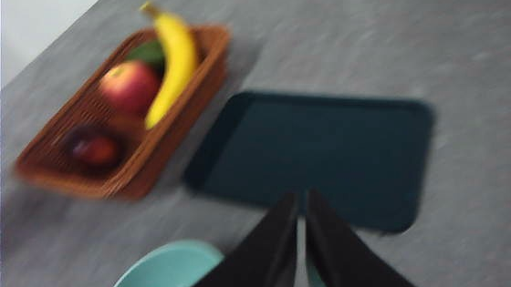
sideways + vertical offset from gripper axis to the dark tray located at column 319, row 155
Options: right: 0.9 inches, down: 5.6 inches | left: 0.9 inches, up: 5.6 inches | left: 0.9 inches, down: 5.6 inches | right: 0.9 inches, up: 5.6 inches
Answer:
right: 0.9 inches, down: 5.6 inches
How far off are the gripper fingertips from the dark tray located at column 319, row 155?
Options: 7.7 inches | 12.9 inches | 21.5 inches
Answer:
12.9 inches
